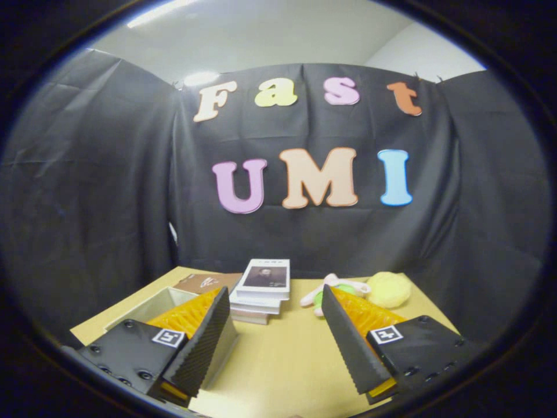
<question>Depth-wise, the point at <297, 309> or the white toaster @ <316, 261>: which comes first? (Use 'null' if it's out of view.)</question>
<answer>null</answer>
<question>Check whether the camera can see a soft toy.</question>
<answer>Yes.</answer>
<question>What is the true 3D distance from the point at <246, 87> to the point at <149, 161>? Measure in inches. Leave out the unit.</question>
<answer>29.2</answer>
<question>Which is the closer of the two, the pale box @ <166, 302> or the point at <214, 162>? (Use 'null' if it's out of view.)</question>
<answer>pale box @ <166, 302></answer>
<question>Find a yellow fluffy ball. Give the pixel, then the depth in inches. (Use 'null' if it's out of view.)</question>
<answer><389, 289>, 19.5 in</answer>
